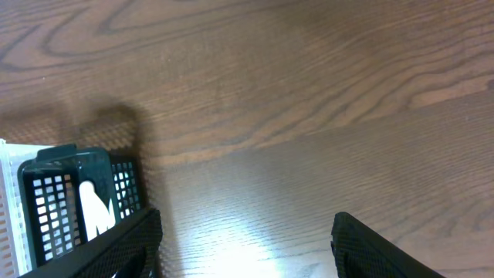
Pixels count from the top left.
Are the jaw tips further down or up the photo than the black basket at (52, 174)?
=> down
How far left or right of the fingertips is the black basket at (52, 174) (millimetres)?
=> left: 279
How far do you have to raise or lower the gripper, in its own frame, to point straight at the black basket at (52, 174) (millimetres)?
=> down: 124
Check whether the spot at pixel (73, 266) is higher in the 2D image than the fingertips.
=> no
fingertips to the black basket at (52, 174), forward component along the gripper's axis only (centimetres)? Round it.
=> 23
